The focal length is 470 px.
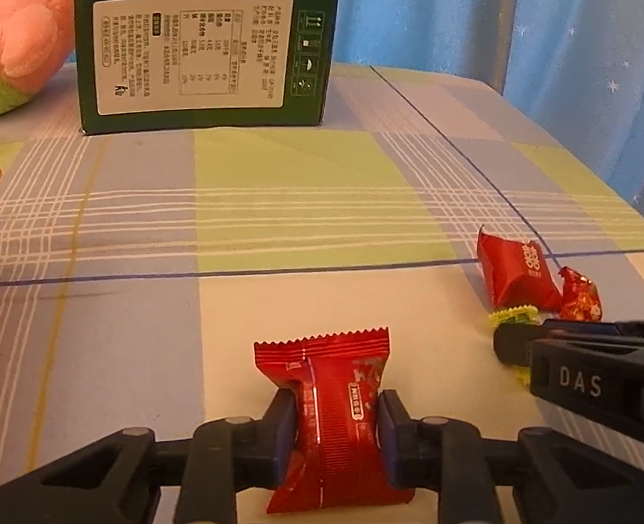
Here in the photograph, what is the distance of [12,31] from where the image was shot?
0.308 m

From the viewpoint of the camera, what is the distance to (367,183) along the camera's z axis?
1.068 feet

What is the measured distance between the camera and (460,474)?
7.5 cm

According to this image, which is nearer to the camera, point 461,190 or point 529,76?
point 461,190

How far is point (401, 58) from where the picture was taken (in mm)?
693

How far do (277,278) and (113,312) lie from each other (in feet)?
0.279

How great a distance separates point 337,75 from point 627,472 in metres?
0.529

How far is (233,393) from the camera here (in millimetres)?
185

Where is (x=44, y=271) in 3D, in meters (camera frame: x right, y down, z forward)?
(-0.152, 0.003, 0.223)

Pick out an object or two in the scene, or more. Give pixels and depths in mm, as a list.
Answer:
- pink-and-green plush toy (14, 47): 303 mm

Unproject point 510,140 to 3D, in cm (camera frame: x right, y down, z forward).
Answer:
(19.1, -12.6, 43.9)

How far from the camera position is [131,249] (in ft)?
0.802

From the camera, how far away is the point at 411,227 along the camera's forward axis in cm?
29.1

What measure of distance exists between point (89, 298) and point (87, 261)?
29 millimetres

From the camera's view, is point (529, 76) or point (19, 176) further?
point (529, 76)

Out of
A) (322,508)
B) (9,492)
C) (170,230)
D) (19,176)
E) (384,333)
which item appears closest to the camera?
(9,492)

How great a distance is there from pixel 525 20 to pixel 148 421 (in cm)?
71.9

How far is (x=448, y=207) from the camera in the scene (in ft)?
1.038
